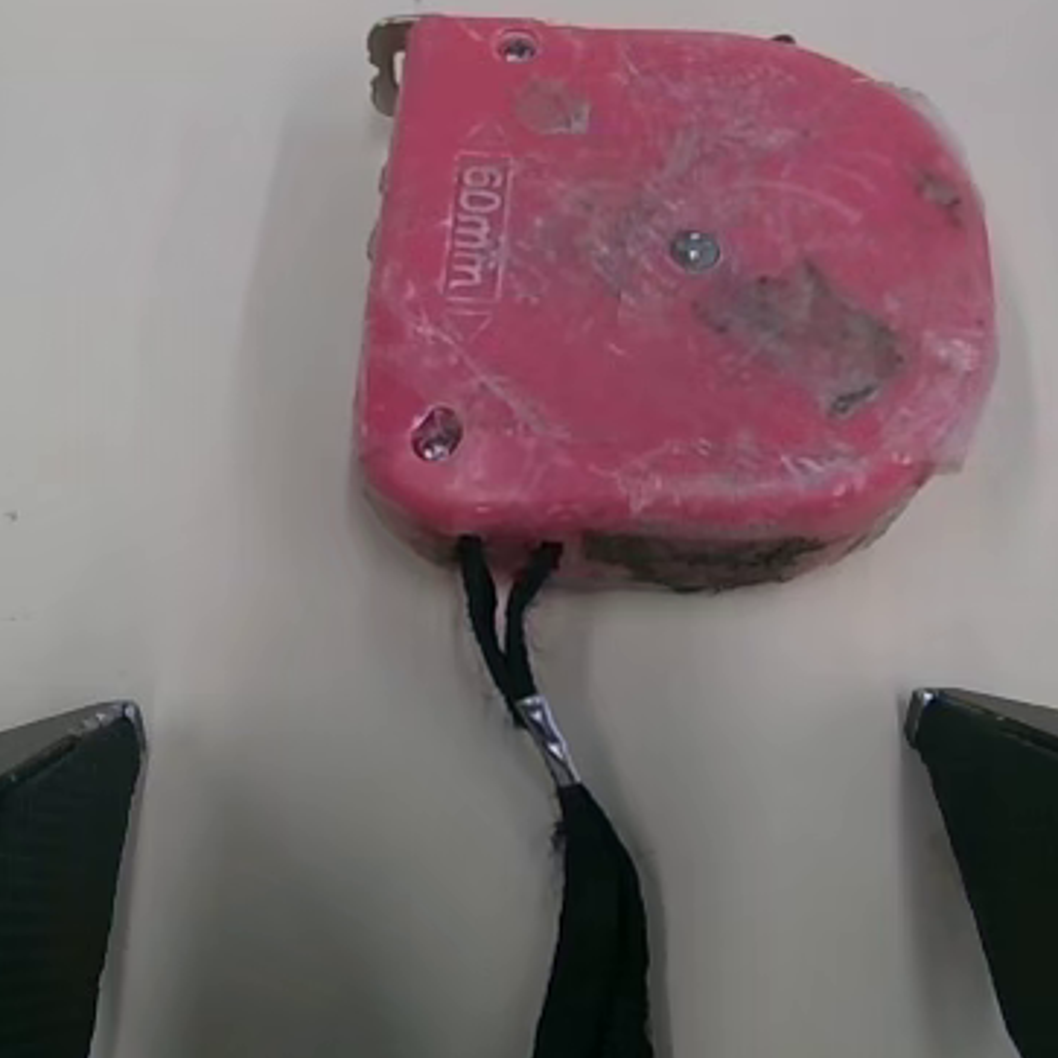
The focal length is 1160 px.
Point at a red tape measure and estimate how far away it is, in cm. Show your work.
Location: (674, 287)
Edges: (369, 294), (996, 320)
Apparent size = sqrt((996 - 369)^2 + (320 - 294)^2) = 628 px
True size ≈ 5.7 cm
Distance = focal length * true size / apparent size = 1160 * 5.7 / 628 = 10.5 cm
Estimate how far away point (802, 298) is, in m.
0.104
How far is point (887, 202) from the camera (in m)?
0.110
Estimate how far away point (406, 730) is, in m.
0.103
